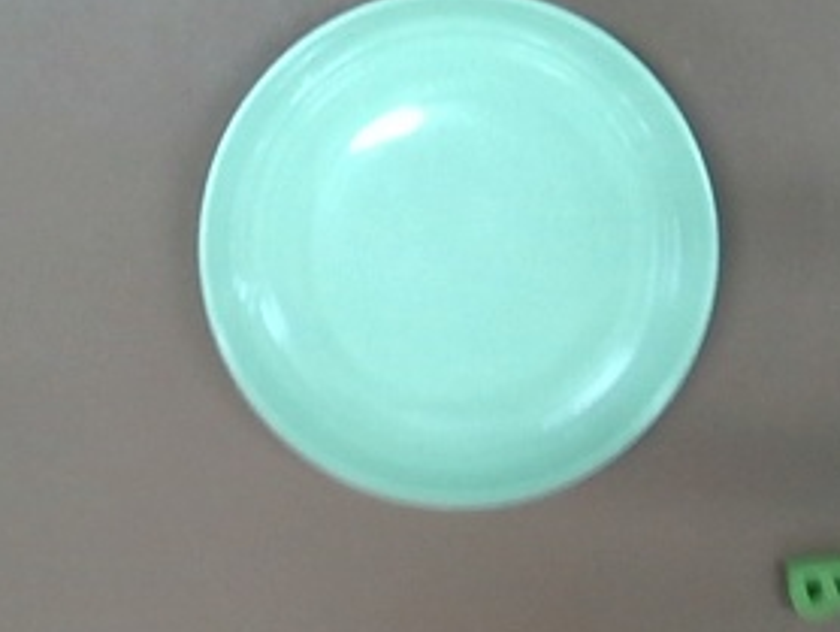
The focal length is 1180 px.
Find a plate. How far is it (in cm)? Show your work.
Location: (463, 234)
Edge pixels: (200, 247), (717, 247)
Size in the image = 717 − 200 = 517 px
Actual size ≈ 19.8 cm
Depth = focal length × actual size / size in the image = 1180 × 19.8 / 517 = 45.2 cm
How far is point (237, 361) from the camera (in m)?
0.468
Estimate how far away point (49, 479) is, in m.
0.517
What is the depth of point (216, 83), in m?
0.463
